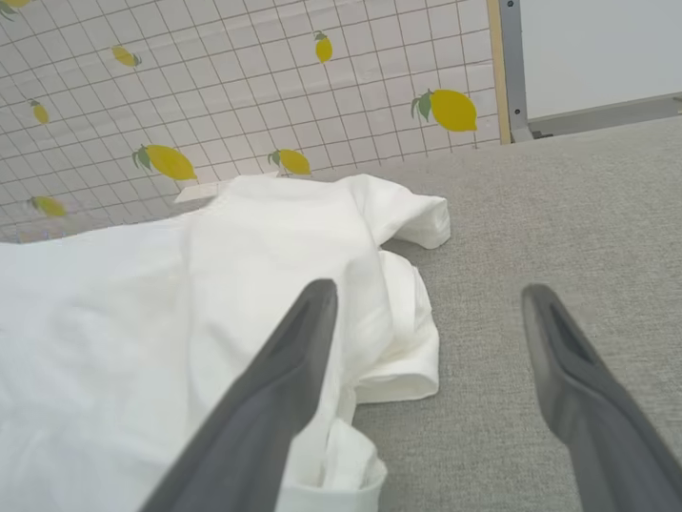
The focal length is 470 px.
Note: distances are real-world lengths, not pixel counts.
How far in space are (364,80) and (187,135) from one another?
1.246 ft

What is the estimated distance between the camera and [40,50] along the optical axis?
3.034ft

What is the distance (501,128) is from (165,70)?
0.634m

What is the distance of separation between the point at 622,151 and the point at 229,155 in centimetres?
81.5

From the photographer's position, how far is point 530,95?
100.3cm

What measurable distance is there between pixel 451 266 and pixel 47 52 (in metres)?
0.963

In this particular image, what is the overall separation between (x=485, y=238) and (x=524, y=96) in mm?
843

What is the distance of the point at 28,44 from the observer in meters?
0.922

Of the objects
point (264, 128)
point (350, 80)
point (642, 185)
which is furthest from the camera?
point (264, 128)

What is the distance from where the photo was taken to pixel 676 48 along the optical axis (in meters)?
0.885

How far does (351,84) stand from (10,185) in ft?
2.682

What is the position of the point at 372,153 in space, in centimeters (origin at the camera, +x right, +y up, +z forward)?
(6.7, 20.7, 94.4)

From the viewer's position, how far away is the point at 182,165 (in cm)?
103.9

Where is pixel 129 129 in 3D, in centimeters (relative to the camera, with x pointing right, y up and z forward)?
(-41.8, 25.4, 100.4)

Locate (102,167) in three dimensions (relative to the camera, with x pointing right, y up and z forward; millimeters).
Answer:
(-500, 189, 1075)

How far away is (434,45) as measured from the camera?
79.4cm

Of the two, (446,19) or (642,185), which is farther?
(446,19)

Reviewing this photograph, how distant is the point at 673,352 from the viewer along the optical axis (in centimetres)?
18.7

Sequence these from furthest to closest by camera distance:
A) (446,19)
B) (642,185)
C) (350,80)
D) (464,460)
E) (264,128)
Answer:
(264,128), (350,80), (446,19), (642,185), (464,460)

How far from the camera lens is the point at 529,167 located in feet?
1.136

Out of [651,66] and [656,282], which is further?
[651,66]

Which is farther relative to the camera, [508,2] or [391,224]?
[508,2]

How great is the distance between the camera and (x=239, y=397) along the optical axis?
0.256 feet
